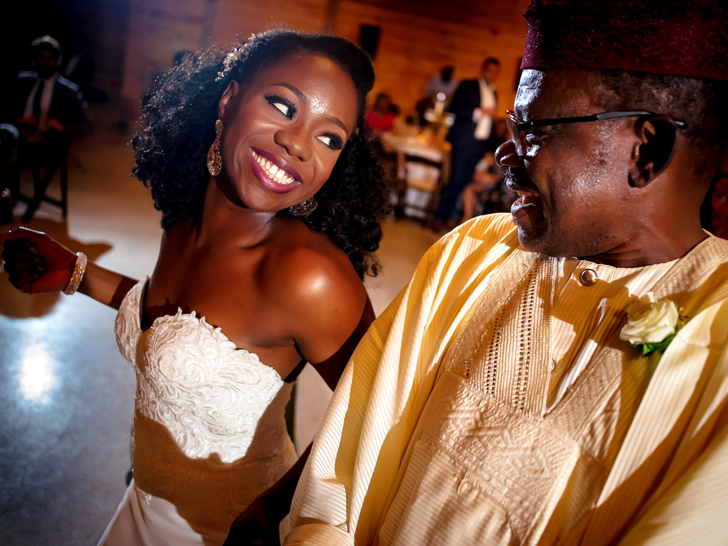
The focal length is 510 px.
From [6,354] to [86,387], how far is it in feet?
2.13

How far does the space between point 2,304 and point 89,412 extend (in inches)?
63.9

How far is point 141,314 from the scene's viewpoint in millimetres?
1762

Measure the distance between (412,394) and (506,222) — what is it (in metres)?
0.47

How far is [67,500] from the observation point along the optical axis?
244 centimetres

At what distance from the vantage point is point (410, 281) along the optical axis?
1.25 meters

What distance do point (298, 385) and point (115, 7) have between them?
40.8ft

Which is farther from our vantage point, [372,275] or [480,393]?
[372,275]

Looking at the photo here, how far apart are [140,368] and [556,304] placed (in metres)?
1.28

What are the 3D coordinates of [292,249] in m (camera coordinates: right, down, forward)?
(-0.21, -0.07, 1.51)

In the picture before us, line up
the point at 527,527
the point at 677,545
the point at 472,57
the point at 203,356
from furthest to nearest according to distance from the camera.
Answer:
the point at 472,57 > the point at 203,356 > the point at 527,527 > the point at 677,545

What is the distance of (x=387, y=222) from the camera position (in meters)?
8.55

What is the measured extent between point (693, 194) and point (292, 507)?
113 centimetres

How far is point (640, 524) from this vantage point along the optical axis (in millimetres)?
772

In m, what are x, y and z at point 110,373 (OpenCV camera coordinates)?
(-1.70, 0.67, 3.42)

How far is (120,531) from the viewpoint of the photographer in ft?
5.73

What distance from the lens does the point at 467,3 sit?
39.2ft

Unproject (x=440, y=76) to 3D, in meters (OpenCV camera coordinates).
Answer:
(1.64, -4.22, 10.88)

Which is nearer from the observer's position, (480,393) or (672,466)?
(672,466)

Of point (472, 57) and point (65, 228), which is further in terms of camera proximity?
point (472, 57)

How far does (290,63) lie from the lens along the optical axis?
1443 mm

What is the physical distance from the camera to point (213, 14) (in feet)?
38.9

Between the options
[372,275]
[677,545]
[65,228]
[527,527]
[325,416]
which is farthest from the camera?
[65,228]
